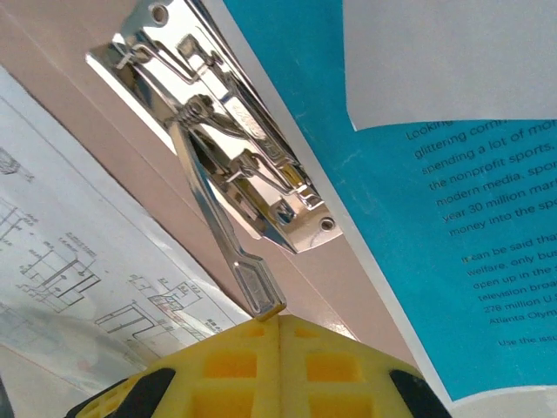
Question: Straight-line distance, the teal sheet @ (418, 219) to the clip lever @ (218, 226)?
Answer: 69 mm

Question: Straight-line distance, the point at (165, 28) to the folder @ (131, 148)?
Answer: 49 mm

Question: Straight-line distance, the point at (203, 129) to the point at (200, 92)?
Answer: 12 mm

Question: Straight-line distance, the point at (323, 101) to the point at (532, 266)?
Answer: 91 mm

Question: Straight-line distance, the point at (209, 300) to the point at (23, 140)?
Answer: 109 mm

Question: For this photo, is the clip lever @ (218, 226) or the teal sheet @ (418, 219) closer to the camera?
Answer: the clip lever

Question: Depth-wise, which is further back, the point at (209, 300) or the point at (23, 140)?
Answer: the point at (209, 300)

